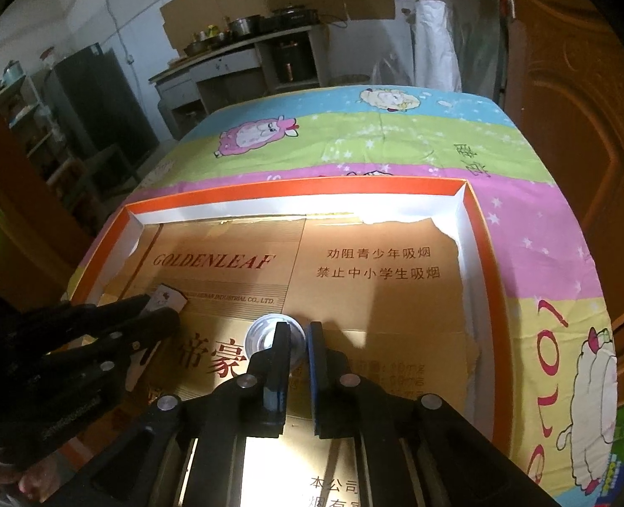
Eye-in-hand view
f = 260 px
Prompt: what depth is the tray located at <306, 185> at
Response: approximately 16.9 cm

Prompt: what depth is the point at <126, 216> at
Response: approximately 21.3 cm

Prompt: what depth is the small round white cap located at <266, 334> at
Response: approximately 12.0 cm

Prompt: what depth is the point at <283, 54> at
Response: approximately 122.8 cm

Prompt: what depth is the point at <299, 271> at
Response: approximately 15.8 cm

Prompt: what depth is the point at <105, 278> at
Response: approximately 18.6 cm

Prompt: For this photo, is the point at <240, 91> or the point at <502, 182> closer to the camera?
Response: the point at <502, 182>

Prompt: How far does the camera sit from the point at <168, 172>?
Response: approximately 30.8 cm

